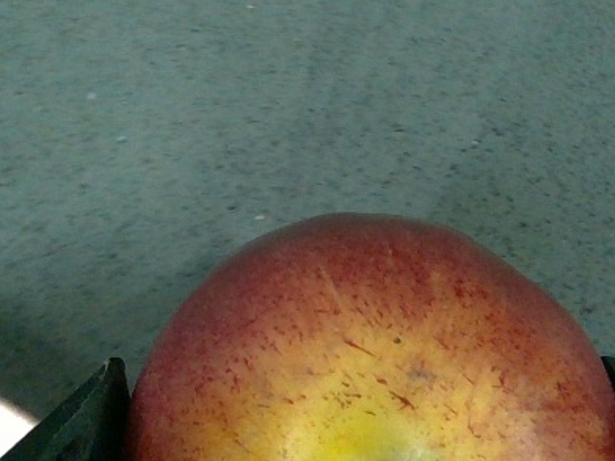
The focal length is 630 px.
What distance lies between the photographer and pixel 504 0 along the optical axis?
36.0cm

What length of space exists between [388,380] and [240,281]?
0.076 ft

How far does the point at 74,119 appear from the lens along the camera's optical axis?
0.898ft

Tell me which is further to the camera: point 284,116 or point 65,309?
point 284,116

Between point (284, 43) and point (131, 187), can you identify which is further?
point (284, 43)

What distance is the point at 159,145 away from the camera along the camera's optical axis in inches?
10.76

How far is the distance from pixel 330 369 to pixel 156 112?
0.759 ft

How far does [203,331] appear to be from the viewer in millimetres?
81

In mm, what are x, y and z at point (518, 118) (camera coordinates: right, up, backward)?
(104, 55, -314)

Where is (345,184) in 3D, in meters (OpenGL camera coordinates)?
(0.017, 0.020, -0.278)

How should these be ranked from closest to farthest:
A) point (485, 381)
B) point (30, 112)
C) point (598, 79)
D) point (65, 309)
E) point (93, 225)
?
point (485, 381), point (65, 309), point (93, 225), point (30, 112), point (598, 79)

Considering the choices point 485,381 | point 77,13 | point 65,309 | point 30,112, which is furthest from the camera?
point 77,13

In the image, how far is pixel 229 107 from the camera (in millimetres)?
290

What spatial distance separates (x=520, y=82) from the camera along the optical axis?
1.074 feet

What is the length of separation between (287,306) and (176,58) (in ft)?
0.82

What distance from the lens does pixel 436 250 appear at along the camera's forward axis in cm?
8.4

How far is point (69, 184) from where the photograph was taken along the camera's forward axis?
25.7 centimetres

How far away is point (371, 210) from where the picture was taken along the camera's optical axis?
272mm

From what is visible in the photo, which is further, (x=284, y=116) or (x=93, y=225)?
(x=284, y=116)

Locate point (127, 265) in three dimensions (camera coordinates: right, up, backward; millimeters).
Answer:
(-70, -14, -242)

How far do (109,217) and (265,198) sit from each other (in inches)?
2.56

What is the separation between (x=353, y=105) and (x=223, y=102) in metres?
0.06

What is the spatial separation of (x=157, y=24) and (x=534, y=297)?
27.2 centimetres
